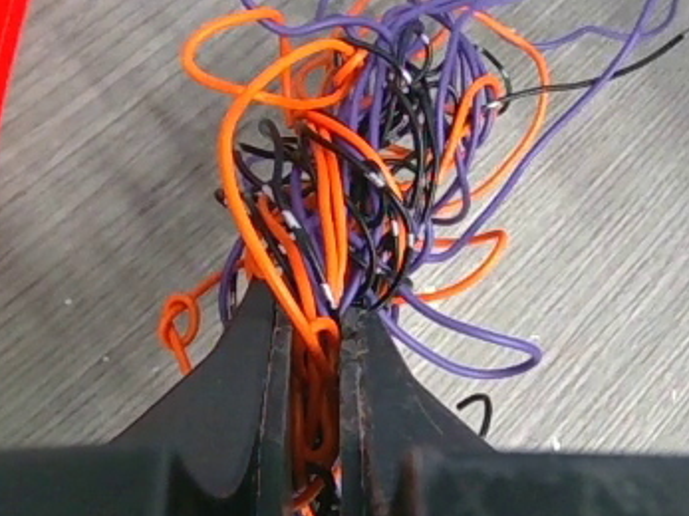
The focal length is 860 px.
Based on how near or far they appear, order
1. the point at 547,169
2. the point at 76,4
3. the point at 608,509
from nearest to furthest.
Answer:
the point at 608,509, the point at 76,4, the point at 547,169

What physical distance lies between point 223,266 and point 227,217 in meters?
0.01

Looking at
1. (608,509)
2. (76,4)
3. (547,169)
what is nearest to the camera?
(608,509)

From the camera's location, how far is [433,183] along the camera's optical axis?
16.9 cm

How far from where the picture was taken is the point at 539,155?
0.26 metres

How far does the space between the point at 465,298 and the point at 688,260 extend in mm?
88

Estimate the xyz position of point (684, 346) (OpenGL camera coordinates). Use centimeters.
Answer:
(11.0, -2.9, -28.0)

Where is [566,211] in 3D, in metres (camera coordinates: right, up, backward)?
(0.067, 0.014, -0.259)

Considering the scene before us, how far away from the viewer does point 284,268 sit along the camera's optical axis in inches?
5.60

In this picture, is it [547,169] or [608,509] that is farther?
[547,169]

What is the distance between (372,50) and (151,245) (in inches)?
2.84

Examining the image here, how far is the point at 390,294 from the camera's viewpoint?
153mm

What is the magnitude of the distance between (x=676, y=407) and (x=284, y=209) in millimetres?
185

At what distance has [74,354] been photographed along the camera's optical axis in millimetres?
196

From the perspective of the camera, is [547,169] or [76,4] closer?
[76,4]

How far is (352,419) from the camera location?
99 millimetres

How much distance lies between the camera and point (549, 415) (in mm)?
256

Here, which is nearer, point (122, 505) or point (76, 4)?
point (122, 505)

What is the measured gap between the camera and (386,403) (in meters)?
0.10

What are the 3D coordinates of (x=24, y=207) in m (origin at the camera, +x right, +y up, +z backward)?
(-0.072, 0.011, -0.191)

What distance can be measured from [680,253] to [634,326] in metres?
0.03

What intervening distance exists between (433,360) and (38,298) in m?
0.10

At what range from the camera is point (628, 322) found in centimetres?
27.0
